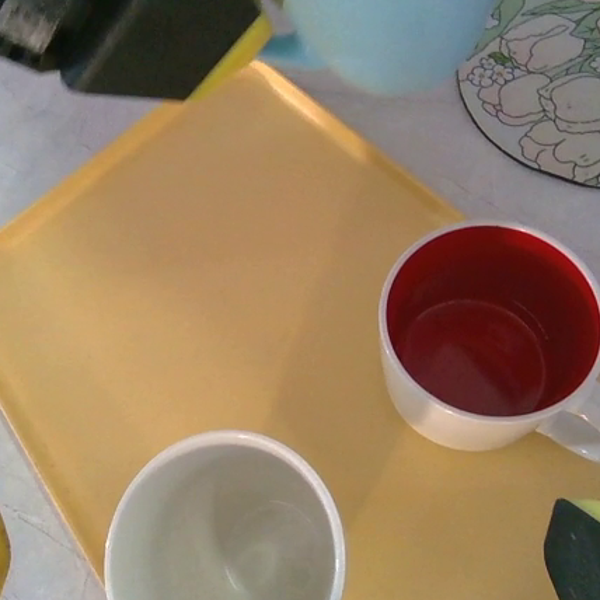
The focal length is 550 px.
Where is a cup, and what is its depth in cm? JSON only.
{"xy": [226, 560], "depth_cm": 26.7}
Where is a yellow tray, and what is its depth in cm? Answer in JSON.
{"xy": [188, 289], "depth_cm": 33.7}
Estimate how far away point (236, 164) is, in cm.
36.4
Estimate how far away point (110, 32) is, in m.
0.142
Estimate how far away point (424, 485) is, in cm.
26.9
